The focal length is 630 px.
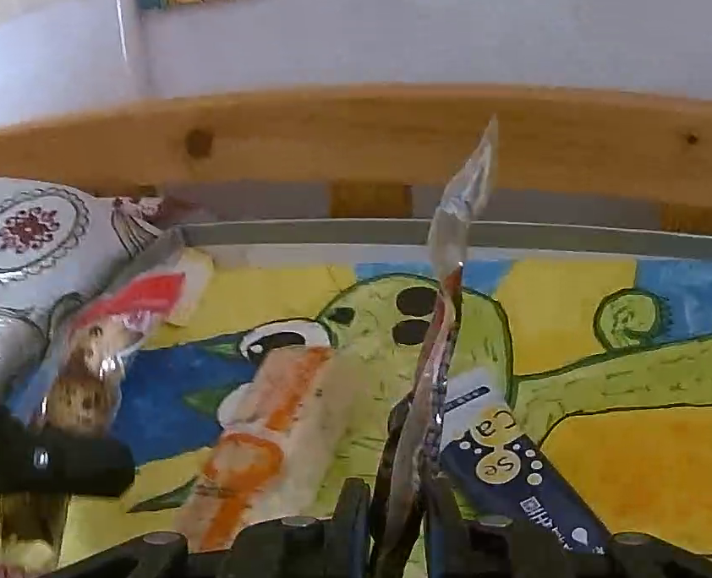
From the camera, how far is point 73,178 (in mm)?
418

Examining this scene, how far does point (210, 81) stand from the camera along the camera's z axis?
434mm

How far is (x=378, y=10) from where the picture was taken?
375 mm

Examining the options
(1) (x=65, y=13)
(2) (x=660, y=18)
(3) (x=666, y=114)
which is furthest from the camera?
(1) (x=65, y=13)

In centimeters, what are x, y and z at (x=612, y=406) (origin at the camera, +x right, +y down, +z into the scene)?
(11.0, 4.9, 25.2)

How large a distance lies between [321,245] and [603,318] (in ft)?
0.538

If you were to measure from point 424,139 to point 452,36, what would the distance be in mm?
86

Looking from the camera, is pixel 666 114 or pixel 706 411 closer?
pixel 706 411

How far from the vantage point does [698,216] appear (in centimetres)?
29.4

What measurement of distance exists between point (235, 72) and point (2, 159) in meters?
0.198

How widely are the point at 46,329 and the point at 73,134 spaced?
0.529 ft

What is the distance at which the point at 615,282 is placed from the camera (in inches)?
11.97

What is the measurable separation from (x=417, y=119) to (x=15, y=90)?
38.9 centimetres

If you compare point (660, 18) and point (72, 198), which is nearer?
point (660, 18)

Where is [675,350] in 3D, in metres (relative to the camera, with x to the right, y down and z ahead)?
(0.149, 0.027, 0.268)

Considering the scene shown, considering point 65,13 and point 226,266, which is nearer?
point 226,266

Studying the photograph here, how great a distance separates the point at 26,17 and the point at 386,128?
1.172 ft

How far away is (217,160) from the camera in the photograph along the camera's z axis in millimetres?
381

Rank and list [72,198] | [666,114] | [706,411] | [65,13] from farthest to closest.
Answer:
[65,13], [72,198], [666,114], [706,411]

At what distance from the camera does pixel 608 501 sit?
0.213m

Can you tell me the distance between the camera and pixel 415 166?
0.342 metres

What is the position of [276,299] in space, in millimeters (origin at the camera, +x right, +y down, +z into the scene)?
(-45, 6, 357)

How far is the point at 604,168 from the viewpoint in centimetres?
30.5
